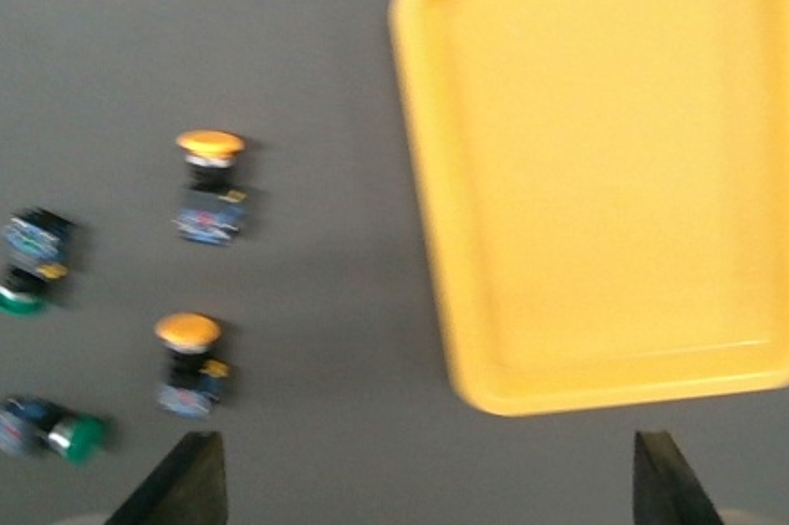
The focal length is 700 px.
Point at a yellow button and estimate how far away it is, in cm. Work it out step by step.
Location: (206, 143)
Edge pixels: (177, 144), (244, 144)
Span in pixels = 244 - 177 = 67 px
True span ≈ 4.6 cm
Distance = focal length * true span / span in pixels = 700 * 4.6 / 67 = 48.1 cm
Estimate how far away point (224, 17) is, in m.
0.49
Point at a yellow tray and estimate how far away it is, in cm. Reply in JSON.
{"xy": [611, 89], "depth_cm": 48.7}
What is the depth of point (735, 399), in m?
0.55
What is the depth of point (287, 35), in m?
0.49
